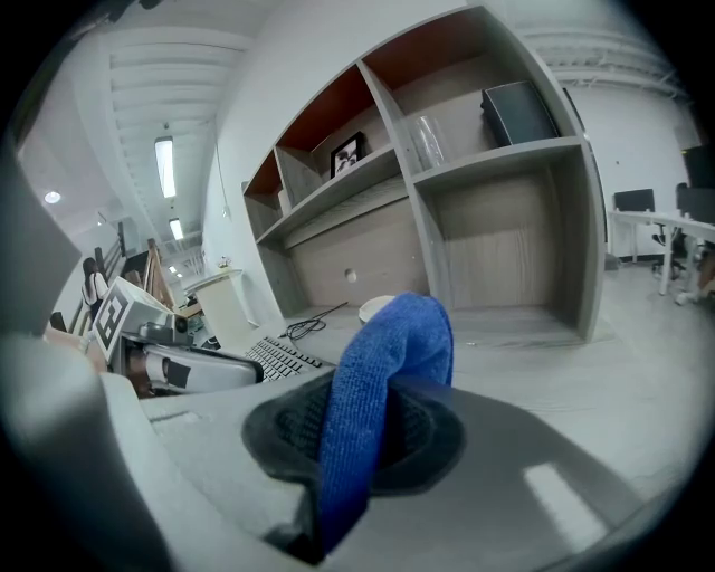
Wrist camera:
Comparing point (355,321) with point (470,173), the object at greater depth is point (355,321).
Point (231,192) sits 112.0 centimetres from the camera.
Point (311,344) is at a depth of 40.6 centimetres.
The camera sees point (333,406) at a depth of 6.9 centimetres.
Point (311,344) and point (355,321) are 13.9 centimetres apart.
